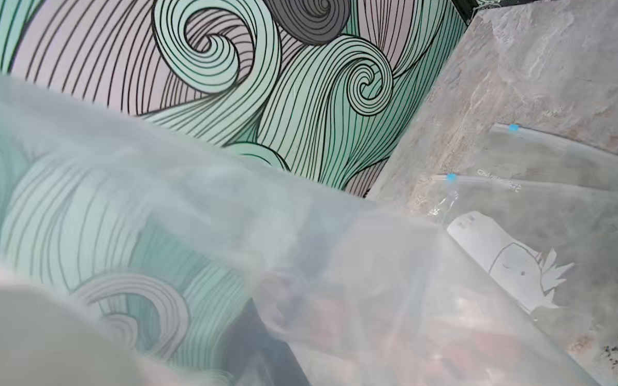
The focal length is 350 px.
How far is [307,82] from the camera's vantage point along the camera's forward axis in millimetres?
655

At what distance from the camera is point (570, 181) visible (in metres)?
0.370

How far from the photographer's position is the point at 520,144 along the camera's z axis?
45.1 cm

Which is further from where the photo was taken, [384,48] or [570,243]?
[384,48]

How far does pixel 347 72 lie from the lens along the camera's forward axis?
680 millimetres

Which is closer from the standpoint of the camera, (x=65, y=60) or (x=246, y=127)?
(x=65, y=60)

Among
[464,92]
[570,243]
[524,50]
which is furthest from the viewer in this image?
[464,92]

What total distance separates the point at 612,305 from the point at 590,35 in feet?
1.214

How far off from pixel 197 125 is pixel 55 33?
17.7cm

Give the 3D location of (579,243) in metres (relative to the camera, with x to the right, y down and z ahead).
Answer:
(0.298, 0.051, 0.329)

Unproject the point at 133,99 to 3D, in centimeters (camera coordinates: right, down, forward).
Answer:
(-23.2, -11.7, 56.4)

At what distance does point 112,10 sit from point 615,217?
65.0 centimetres

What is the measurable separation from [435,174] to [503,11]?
33.0 centimetres

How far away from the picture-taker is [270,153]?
0.661 metres

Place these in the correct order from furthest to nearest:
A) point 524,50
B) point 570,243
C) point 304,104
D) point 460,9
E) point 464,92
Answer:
point 460,9 → point 304,104 → point 464,92 → point 524,50 → point 570,243

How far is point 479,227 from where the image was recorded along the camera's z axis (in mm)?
439

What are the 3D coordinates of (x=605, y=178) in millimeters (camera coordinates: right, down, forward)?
(337, -18, 339)

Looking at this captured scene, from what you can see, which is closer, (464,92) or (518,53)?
(518,53)

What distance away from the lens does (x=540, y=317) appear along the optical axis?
1.067 feet

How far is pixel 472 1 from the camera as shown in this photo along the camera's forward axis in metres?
0.711

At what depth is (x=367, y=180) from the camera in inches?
29.85

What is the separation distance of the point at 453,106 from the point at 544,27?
0.588ft

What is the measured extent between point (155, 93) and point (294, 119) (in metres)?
0.211
